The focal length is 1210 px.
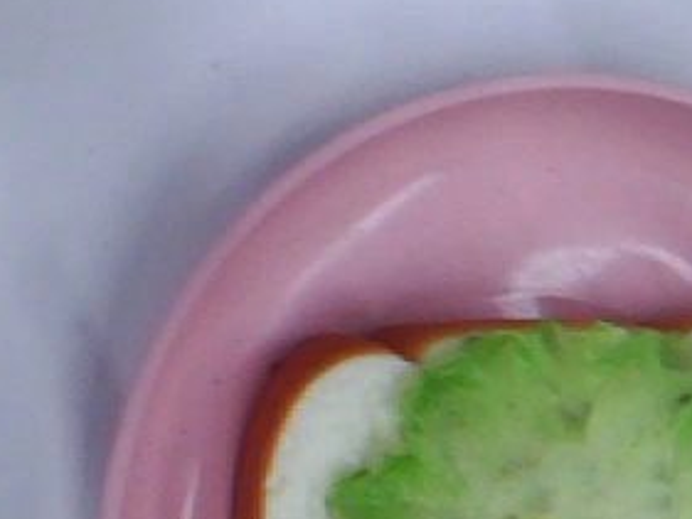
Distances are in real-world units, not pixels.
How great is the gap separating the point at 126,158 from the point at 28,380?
53 mm

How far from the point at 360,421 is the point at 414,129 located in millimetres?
62

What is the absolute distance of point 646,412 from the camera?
10.39 inches

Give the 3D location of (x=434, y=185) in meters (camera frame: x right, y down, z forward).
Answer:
(0.019, -0.016, 0.273)

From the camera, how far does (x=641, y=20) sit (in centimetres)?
30.5

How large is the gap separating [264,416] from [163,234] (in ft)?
0.15

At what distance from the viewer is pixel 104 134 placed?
262mm

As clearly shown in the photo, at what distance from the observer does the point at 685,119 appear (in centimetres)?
27.2

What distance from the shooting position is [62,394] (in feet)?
0.84

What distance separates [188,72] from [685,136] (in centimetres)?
10.8

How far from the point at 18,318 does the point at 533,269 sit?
11.7cm

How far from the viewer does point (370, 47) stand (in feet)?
0.93

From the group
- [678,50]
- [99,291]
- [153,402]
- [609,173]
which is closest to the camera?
[153,402]

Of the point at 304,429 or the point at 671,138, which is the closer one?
the point at 304,429

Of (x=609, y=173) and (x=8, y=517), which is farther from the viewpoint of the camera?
(x=609, y=173)

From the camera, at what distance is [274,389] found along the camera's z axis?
258 millimetres

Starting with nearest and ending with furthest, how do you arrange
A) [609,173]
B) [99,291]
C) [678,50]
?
[99,291], [609,173], [678,50]

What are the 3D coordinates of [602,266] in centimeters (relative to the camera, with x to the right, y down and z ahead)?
(5.8, 0.2, 28.9)

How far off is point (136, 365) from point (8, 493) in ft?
0.13

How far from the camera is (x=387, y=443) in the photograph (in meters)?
0.25

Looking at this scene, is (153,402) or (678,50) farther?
(678,50)

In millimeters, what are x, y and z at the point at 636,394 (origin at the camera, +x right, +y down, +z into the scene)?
(60, 29, 264)

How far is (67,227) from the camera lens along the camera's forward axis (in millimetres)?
258
